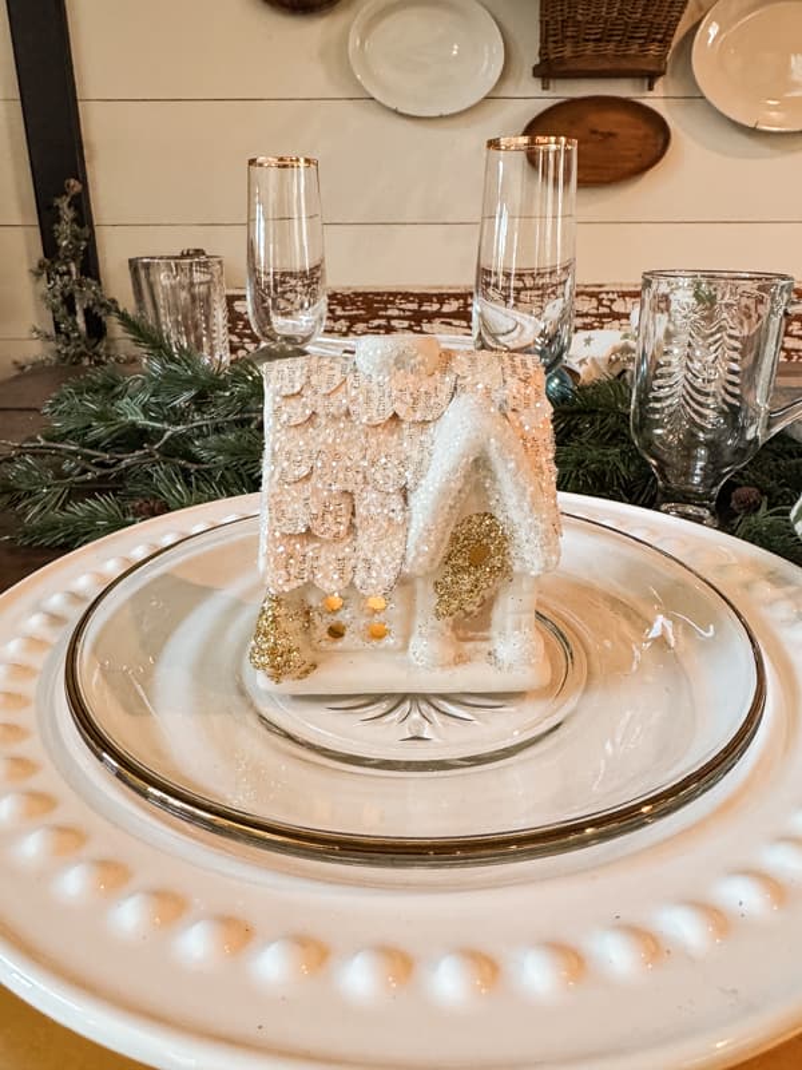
would the glittered gingerbread house be more than 6.4 centimeters across
Options: Yes | No
Answer:
Yes
Say the depth of the glittered gingerbread house.
Options: 6.9 centimeters | 38.6 centimeters | 12.3 centimeters | 21.8 centimeters
Answer:
38.6 centimeters
